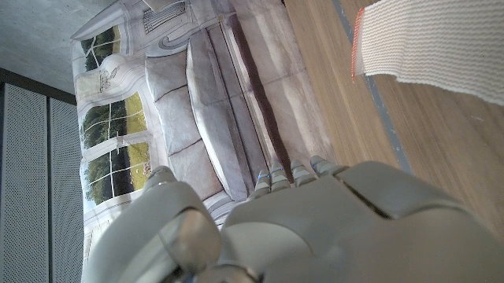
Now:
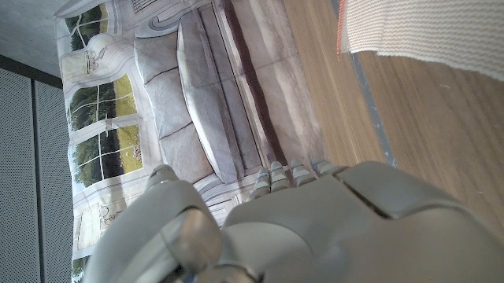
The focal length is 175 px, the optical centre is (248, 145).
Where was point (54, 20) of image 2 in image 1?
[71, 42]
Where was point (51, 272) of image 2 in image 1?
out of view
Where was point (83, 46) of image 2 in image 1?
[97, 66]
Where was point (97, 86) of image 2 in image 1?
[109, 105]
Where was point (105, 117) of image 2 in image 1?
[117, 135]
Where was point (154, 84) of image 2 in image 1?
[164, 102]
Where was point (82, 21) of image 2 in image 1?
[96, 43]
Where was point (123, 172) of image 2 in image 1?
[133, 189]
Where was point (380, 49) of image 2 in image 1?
[400, 76]
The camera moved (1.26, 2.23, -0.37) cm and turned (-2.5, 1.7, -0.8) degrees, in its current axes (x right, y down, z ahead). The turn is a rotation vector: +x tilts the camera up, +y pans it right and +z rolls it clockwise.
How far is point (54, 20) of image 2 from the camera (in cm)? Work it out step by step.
In image 1: (71, 42)
Lens distortion: small, but non-square pixels can throw off triangulation
Estimated depth ≈ 77.1 cm
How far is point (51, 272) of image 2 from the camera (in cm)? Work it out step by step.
In image 1: out of view, so can't triangulate
Estimated depth ≈ 100.5 cm
